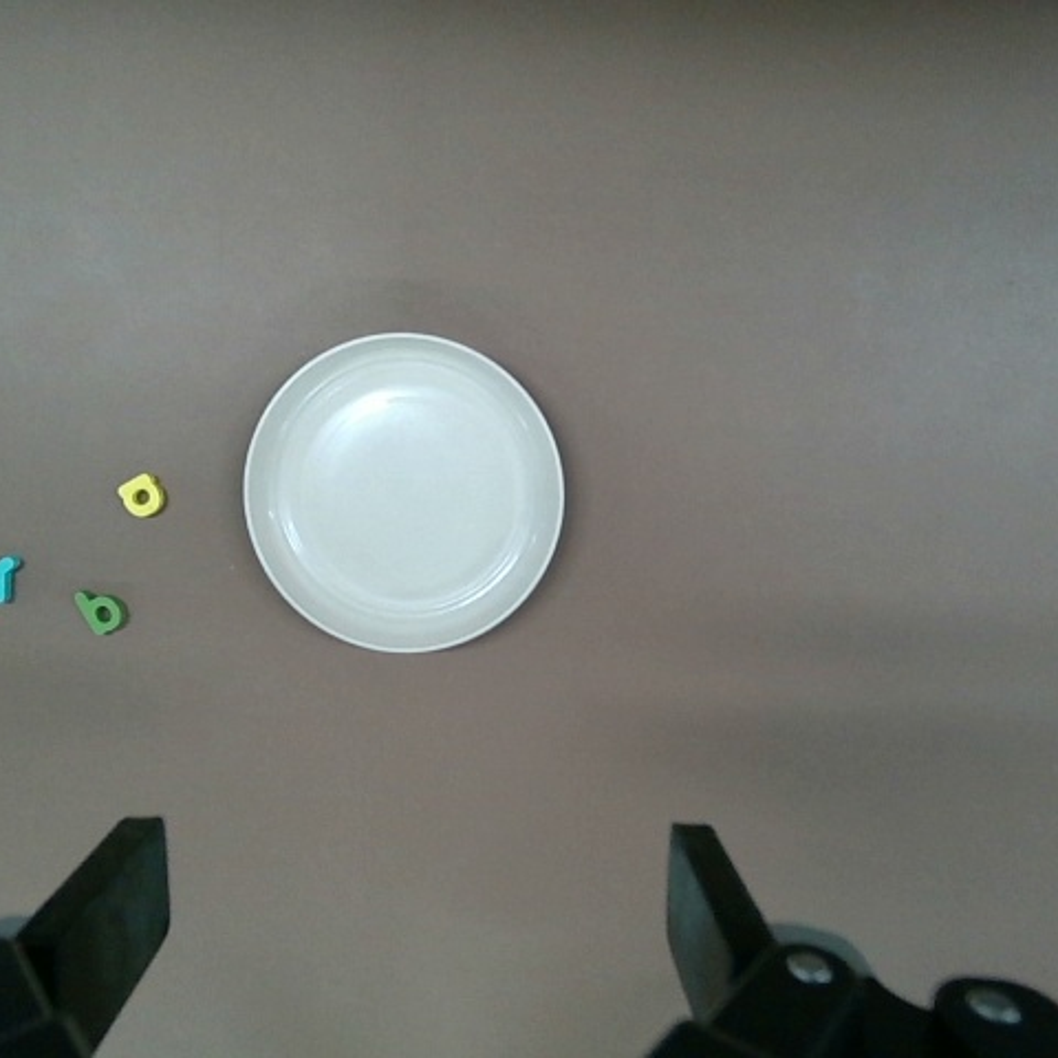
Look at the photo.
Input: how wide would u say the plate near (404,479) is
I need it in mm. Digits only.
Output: 198
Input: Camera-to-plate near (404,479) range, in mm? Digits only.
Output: 545
